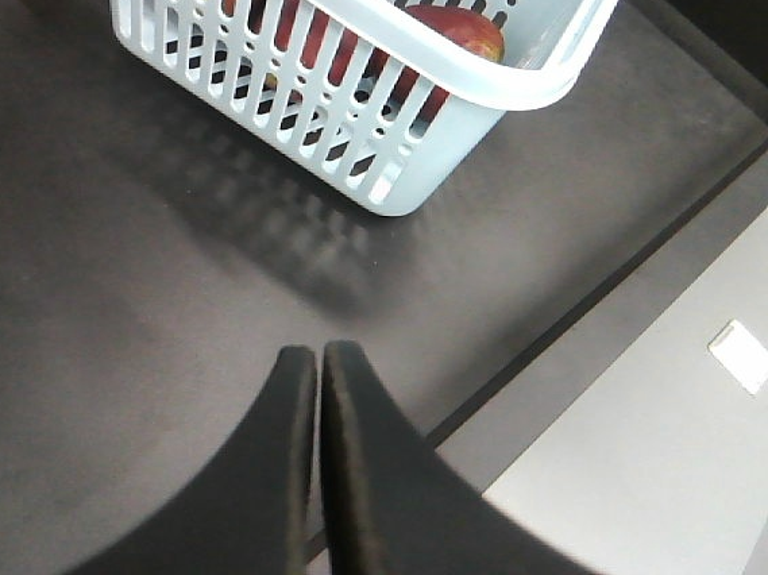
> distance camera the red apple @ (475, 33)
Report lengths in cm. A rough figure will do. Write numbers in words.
Forty-one centimetres.
